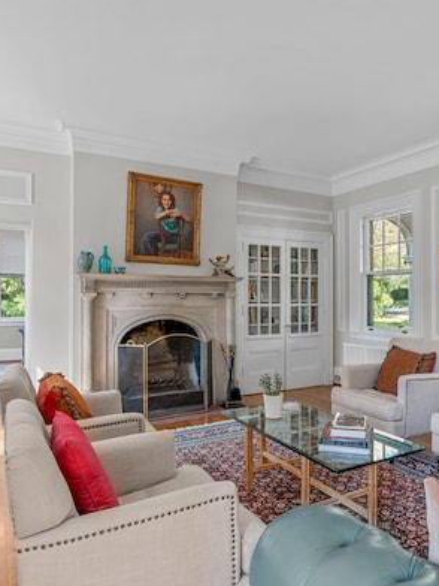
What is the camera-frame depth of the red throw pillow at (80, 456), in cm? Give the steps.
Edge pixels: (58, 411), (100, 511)
Physical span across the view ≈ 35.4 cm
Span in the image = √((100 - 58)² + (511 - 411)²) = 108 px
Focal length ≈ 450 px
Distance = focal length × physical span / span in the image = 450 × 35.4 / 108 = 147.5 cm
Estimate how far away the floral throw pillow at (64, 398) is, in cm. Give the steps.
Edge pixels: (37, 403), (87, 403)
Physical span across the view ≈ 26.8 cm
Span in the image = 87 - 37 = 50 px
Distance = focal length × physical span / span in the image = 450 × 26.8 / 50 = 241.2 cm
